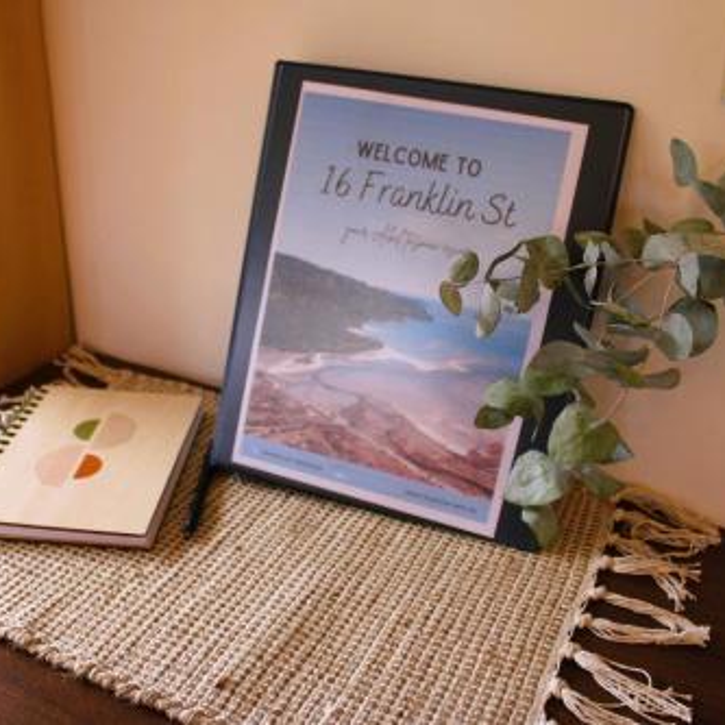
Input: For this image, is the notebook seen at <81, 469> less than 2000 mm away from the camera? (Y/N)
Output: Y
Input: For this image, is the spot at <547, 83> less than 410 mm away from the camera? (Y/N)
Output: N
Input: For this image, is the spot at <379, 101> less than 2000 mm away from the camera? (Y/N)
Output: Y
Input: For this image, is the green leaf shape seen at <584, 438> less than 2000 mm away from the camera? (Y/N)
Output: Y
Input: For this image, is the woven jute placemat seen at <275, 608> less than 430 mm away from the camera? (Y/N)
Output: N
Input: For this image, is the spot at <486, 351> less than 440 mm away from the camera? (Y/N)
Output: N
